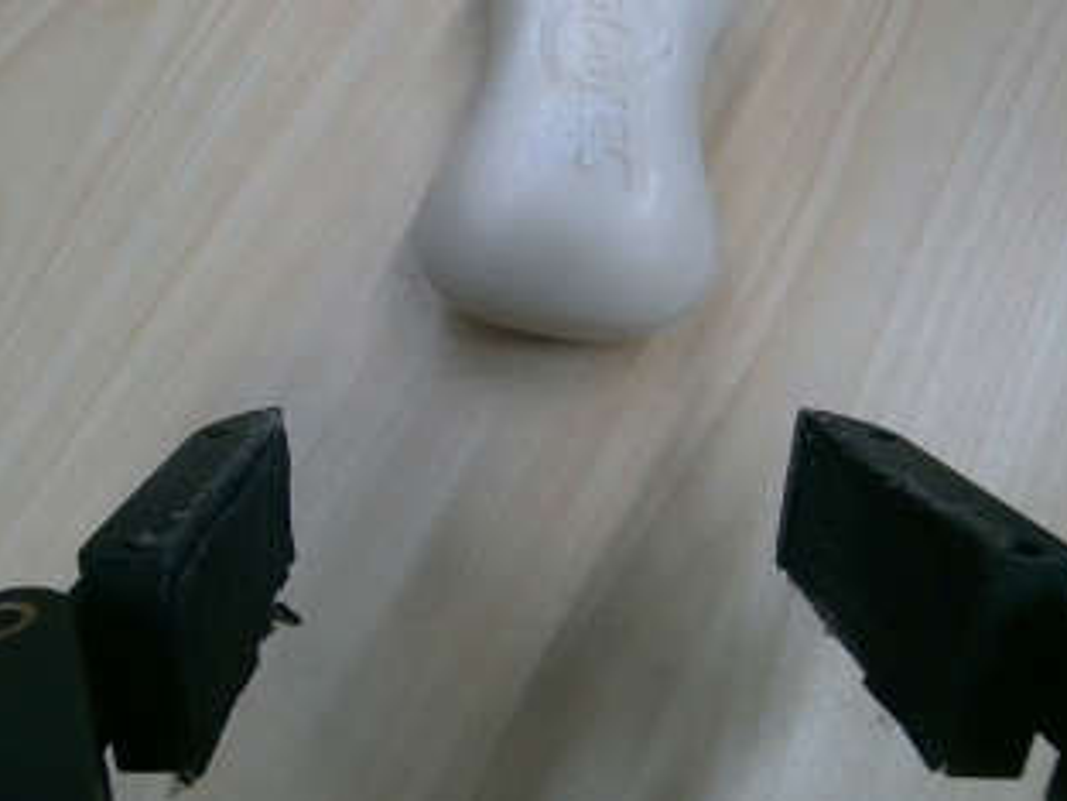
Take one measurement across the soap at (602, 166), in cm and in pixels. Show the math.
Physical size: about 4.4 cm
Edge pixels: (447, 155), (706, 174)
Apparent size = sqrt((706 - 447)^2 + (174 - 155)^2) = 260 px
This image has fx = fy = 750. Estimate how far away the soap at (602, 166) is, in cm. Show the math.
Distance from the camera = focal length * physical size / apparent size = 750 * 4.4 / 260 = 12.7 cm
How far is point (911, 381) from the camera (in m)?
0.137
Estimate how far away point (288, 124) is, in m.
0.163
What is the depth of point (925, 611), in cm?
7.3
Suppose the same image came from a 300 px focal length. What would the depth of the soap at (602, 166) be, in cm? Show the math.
Distance from the camera = focal length * physical size / apparent size = 300 * 4.4 / 260 = 5.1 cm
